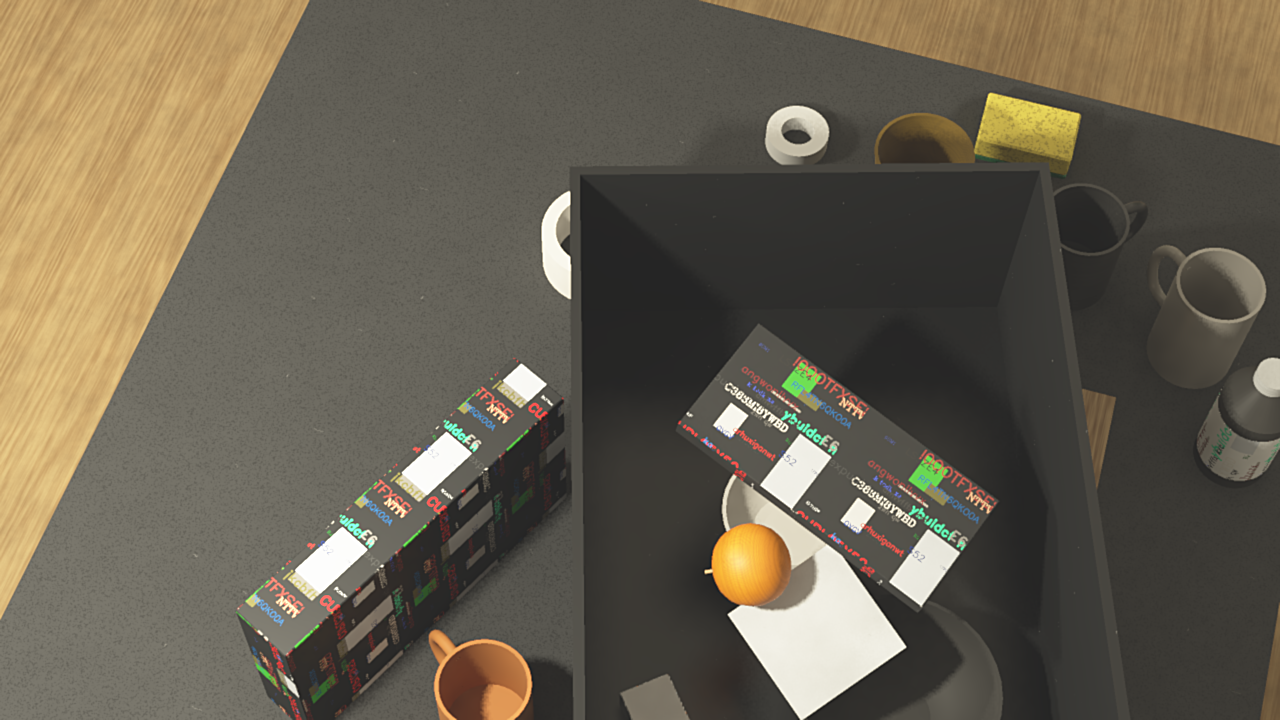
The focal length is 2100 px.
The surface at [546, 699] lies at a distance from the mug at pixel [481, 680] of about 0.06 m.
The box at pixel [409, 547] lies at a distance from the tile at pixel [818, 632] of about 0.33 m.
The surface at [645, 459] lies at a distance from the surface at [858, 634] of about 0.28 m.
The surface at [658, 544] lies at a distance from the surface at [751, 78] of about 0.52 m.
The surface at [923, 46] lies at a distance from the surface at [769, 612] of about 1.62 m.
The box at pixel [409, 547] is at a depth of 1.62 m.
